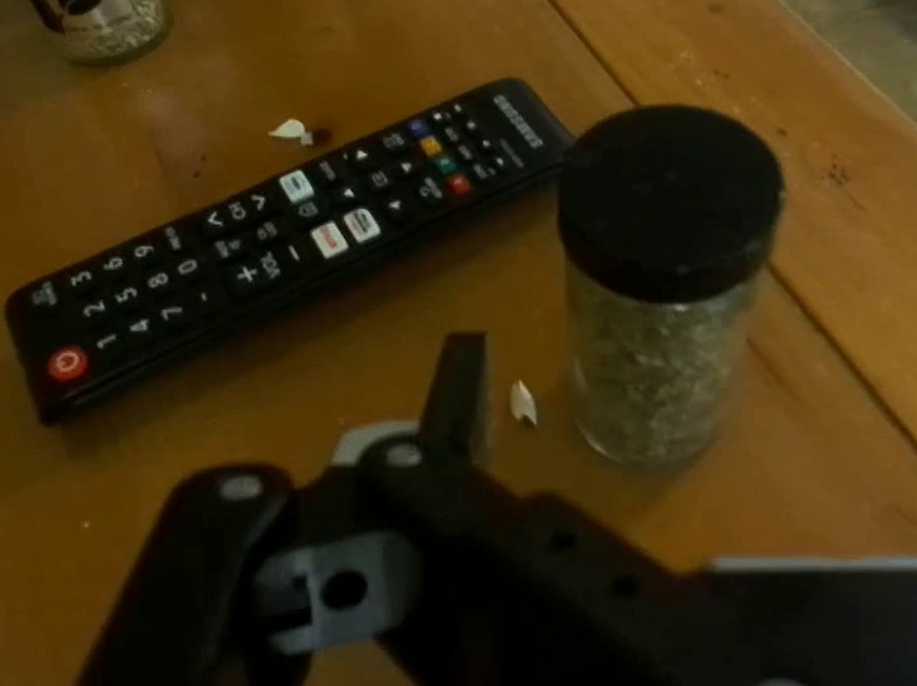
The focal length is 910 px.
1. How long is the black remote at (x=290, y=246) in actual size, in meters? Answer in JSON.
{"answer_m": 0.163}
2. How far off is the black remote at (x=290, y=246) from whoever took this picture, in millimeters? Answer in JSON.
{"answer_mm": 253}
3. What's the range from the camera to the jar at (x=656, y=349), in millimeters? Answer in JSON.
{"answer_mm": 187}
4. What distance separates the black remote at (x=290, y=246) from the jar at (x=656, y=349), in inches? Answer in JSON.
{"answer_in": 4.6}
